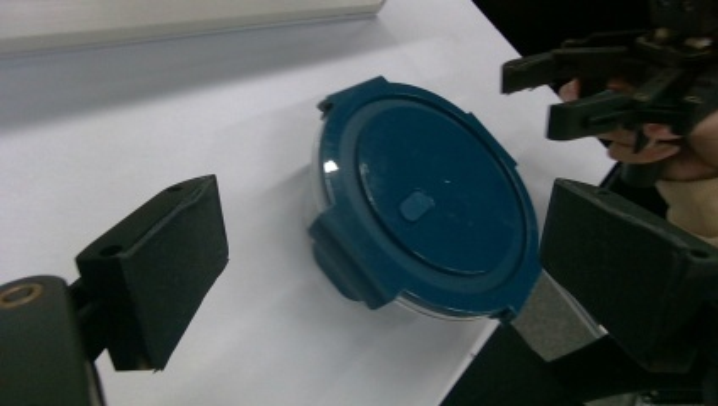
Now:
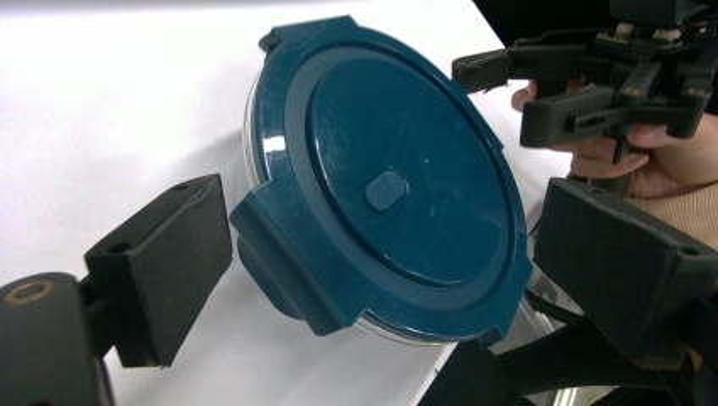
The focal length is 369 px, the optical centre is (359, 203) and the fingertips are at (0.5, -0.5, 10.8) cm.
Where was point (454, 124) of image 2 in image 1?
[472, 150]
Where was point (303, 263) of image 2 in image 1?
[360, 260]
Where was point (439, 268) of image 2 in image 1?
[461, 261]
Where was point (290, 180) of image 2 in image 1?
[346, 203]
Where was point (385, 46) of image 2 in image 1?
[411, 95]
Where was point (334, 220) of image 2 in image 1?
[378, 229]
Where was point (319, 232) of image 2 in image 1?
[368, 238]
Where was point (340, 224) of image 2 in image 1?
[383, 232]
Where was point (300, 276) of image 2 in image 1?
[357, 268]
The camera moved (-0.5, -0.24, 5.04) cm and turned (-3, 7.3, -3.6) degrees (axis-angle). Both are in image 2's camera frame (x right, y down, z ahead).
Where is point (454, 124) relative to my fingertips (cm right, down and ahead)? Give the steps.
In image 1: (472, 150)
Lens distortion: small
With the camera's turn undone = (472, 150) rotated by (3, -7.3, 3.6) degrees = (427, 138)
Shift in x = 427 - 454 = -27 px
Pixels from centre = 427 - 359 = 68 px
Depth = (focal length * move right - pixels from centre * move ahead) / shift = (369 * (-0.5) - 68 * 5.04) / (-27) = (-184.5 - 342.72) / (-27) = -527.22 / (-27) = 19.5 cm
Right of the camera = (x - centre x) * depth / focal length = (454 - 359) * 19.5 / 369 = 5.0 cm
Down from the camera = (y - centre y) * depth / focal length = (124 - 203) * 19.5 / 369 = -4.2 cm
From the fingertips = (right, down, depth) - fingertips = (5.0, -4.2, 19.5) - (0.5, -0.5, 10.8) = (4.5, -3.7, 8.7) cm
Is that point where the fingertips would close? no
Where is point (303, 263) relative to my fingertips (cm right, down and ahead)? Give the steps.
In image 1: (360, 260)
Lens distortion: small
With the camera's turn undone = (360, 260) rotated by (3, -7.3, 3.6) degrees = (310, 239)
Shift in y = 239 - 263 = -24 px
Pixels from centre = 239 - 203 = 36 px
Depth = (focal length * move down - pixels from centre * move ahead) / shift = (369 * (-0.24) - 36 * 5.04) / (-24) = (-88.56 - 181.44) / (-24) = -270 / (-24) = 11.2 cm
Right of the camera = (x - centre x) * depth / focal length = (303 - 359) * 11.2 / 369 = -1.7 cm
Down from the camera = (y - centre y) * depth / focal length = (263 - 203) * 11.2 / 369 = 1.8 cm
From the fingertips = (right, down, depth) - fingertips = (-1.7, 1.8, 11.2) - (0.5, -0.5, 10.8) = (-2.2, 2.3, 0.4) cm
Is that point where the fingertips would close? no
